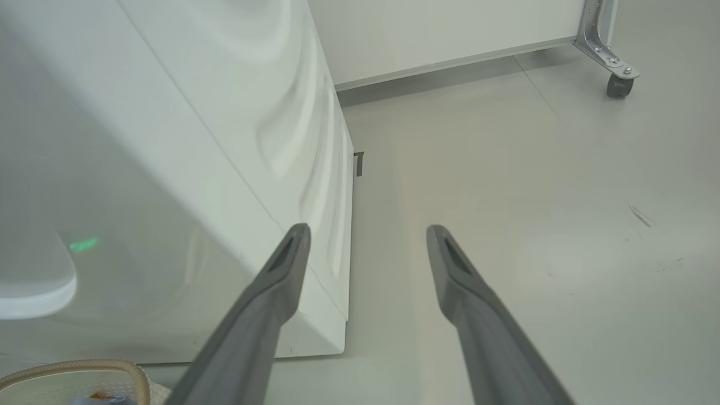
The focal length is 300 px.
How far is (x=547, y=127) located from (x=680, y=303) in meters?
0.361

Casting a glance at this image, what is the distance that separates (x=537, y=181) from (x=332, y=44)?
493 millimetres

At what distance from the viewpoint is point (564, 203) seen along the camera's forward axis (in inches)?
18.49

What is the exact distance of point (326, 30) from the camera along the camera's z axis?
2.062 ft

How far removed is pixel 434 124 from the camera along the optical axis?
67.2cm

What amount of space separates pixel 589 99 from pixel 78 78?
781 millimetres

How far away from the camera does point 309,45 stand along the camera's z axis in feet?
1.389

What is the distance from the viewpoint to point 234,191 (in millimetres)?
195

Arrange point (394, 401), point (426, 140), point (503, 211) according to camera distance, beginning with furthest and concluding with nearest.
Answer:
point (426, 140)
point (503, 211)
point (394, 401)

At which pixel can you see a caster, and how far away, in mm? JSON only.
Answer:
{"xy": [621, 85], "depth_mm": 581}

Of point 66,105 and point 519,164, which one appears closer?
point 66,105

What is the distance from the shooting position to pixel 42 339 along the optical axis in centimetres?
32.4

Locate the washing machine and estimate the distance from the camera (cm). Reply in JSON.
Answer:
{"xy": [168, 169], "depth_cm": 14.4}

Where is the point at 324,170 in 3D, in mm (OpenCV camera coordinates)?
(-49, -43, 407)

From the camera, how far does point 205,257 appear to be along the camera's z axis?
7.49 inches

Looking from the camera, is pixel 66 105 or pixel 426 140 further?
pixel 426 140

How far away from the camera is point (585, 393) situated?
1.021ft

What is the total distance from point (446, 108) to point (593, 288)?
47.0 centimetres

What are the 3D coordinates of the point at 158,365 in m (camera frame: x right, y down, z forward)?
(-0.289, 0.233, 0.415)
